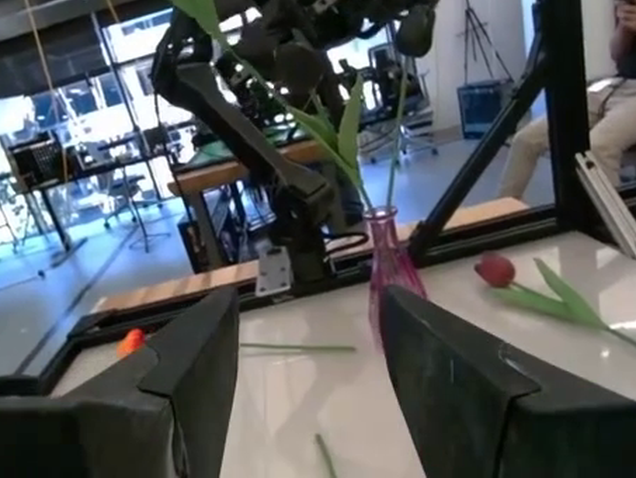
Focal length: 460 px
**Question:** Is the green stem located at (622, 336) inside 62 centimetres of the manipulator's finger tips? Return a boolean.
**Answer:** True

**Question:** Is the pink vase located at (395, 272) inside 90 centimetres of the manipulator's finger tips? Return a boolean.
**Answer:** True

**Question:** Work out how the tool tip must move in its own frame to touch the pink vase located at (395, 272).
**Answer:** Right 11.9 centimetres, down 14.4 centimetres and forward 32.6 centimetres

